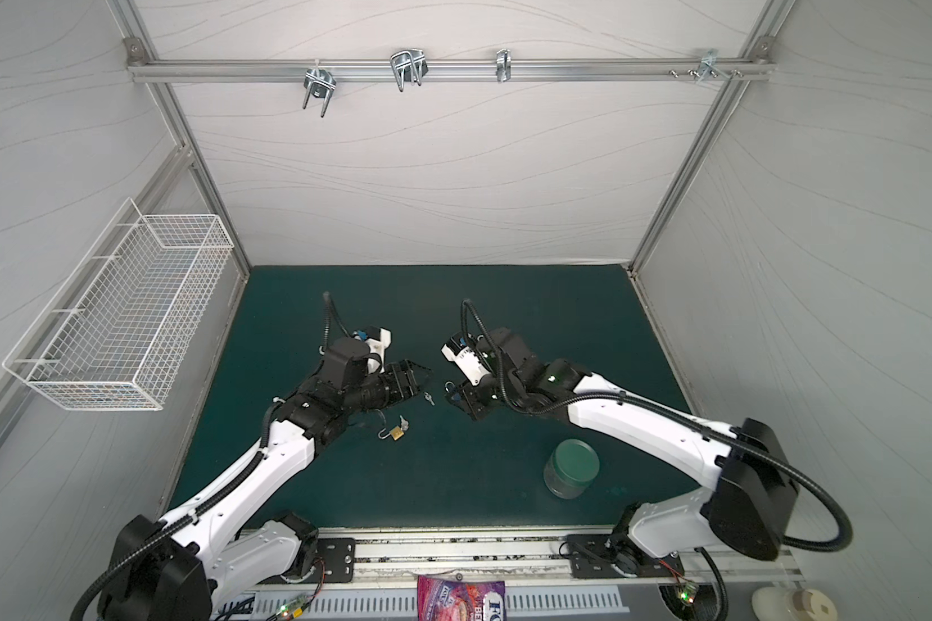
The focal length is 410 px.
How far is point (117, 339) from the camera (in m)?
0.689
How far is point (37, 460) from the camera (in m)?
0.585
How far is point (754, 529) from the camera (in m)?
0.427
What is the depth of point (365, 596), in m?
0.718
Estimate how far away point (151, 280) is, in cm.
77.0
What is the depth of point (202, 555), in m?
0.410
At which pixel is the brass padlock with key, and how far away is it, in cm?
(396, 433), 90.4 cm
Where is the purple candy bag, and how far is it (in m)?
(440, 602), 0.691 m
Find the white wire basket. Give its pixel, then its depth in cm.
(117, 338), 69.1 cm
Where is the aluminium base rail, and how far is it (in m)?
(509, 558), 0.768 m
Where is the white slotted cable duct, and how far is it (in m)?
(319, 603), 0.714 m
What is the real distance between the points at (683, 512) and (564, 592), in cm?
31.1
